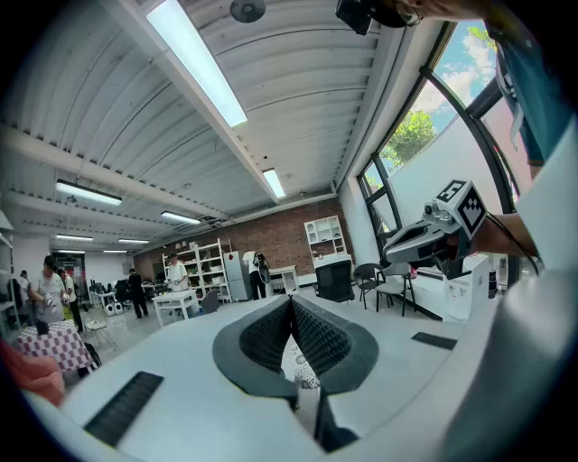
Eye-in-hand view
camera to pixel (331, 166) distance pls Somewhere near 10.9 feet.
camera to pixel (351, 221) distance pls Somewhere near 12.9 feet.
camera to pixel (233, 191) distance pls Somewhere near 11.3 feet.
camera to pixel (264, 235) distance pls Somewhere near 15.6 feet.
camera to pixel (354, 126) distance pls Somewhere near 6.5 feet.
camera to pixel (363, 186) distance pls Somewhere near 11.0 feet.
How far is pixel (228, 233) from me, looking through this camera? It's 16.1 feet away.
